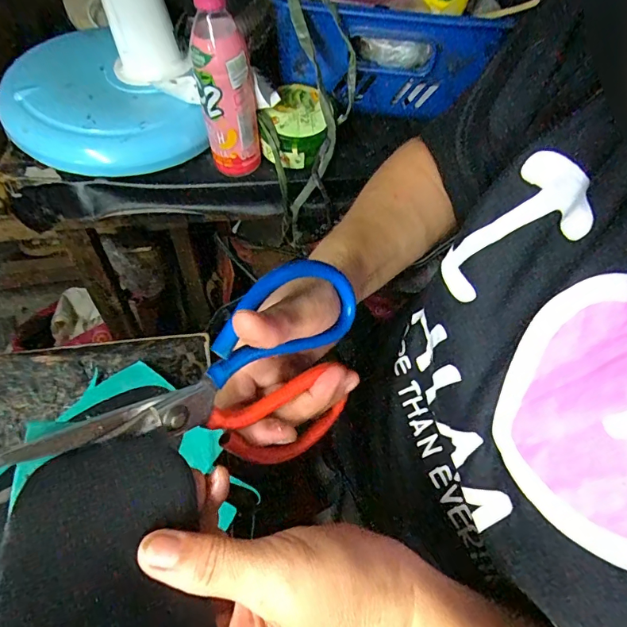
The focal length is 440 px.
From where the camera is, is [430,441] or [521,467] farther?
[430,441]

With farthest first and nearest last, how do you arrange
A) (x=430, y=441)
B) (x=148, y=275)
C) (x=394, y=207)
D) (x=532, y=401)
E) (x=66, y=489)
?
(x=148, y=275) → (x=394, y=207) → (x=430, y=441) → (x=532, y=401) → (x=66, y=489)

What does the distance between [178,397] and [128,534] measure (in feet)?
0.187

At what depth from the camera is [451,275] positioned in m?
0.260

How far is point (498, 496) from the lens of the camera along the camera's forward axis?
235 mm

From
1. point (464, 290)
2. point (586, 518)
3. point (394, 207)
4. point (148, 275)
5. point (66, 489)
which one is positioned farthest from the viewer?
point (148, 275)

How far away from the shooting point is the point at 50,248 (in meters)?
0.968

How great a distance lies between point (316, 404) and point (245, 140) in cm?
39.4

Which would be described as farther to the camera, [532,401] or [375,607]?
[532,401]

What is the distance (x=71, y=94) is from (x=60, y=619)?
0.588m

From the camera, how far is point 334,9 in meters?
0.506

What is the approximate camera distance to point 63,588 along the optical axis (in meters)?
0.160

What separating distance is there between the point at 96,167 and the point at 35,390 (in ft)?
1.095

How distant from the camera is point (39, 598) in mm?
156

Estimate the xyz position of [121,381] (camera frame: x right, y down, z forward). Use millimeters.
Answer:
(-138, 49, 318)

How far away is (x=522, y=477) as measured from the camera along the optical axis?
0.221 metres

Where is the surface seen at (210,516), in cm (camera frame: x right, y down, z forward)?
(-4.6, 9.0, 19.6)

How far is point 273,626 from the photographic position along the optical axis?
0.167 m

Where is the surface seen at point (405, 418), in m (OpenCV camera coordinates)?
(0.065, 0.075, 0.314)

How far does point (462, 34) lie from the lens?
0.513 metres

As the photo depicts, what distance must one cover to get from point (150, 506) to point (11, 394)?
200 mm

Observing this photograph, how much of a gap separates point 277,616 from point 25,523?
99 millimetres

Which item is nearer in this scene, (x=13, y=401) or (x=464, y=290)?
(x=464, y=290)
